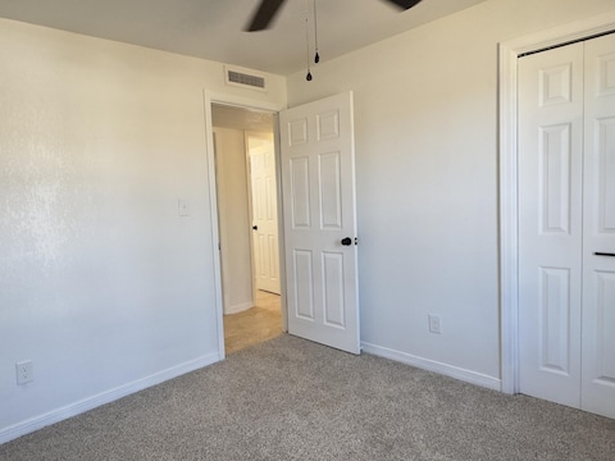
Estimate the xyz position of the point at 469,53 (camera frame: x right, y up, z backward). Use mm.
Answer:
(971, 1075, -2521)

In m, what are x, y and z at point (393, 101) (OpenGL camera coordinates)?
(0.60, 0.90, -2.87)

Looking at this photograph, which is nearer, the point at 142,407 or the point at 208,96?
the point at 142,407

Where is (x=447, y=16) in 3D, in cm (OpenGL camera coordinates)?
(86, 133, -257)

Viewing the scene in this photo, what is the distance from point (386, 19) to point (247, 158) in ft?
8.04

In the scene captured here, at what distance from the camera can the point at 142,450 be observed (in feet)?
6.41

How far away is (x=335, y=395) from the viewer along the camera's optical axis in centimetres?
251

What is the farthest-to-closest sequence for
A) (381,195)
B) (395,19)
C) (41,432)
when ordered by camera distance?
(381,195) → (395,19) → (41,432)

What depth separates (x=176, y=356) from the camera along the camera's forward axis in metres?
2.82

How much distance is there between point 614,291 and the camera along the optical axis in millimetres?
2200

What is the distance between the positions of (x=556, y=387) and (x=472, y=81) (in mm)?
1845

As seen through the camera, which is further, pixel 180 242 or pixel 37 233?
pixel 180 242

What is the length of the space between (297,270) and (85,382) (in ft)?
5.99

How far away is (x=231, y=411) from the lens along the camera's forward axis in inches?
91.2

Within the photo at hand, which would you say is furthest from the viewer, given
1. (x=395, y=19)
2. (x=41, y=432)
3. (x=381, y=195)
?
(x=381, y=195)

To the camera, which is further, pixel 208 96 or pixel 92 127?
pixel 208 96

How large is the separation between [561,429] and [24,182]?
3.14m

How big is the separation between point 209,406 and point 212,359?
2.20ft

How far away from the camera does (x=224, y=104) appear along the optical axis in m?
3.10

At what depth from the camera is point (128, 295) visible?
8.37 feet

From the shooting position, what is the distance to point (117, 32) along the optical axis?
234cm

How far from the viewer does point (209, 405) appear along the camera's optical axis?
7.84ft

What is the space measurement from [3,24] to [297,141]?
2.09m
